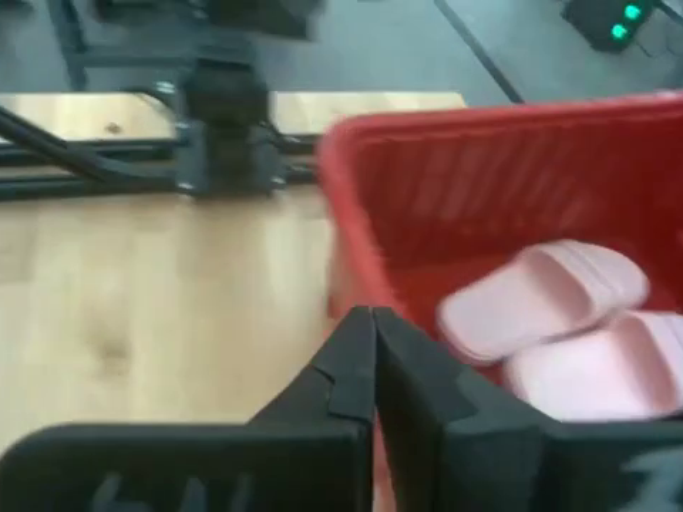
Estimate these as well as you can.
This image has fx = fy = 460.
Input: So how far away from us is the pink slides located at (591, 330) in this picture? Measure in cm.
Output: 46.7
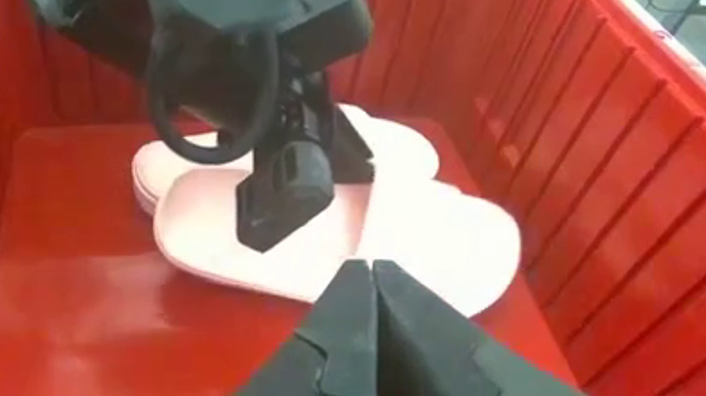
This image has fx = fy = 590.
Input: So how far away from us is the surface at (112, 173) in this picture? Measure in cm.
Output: 46.2
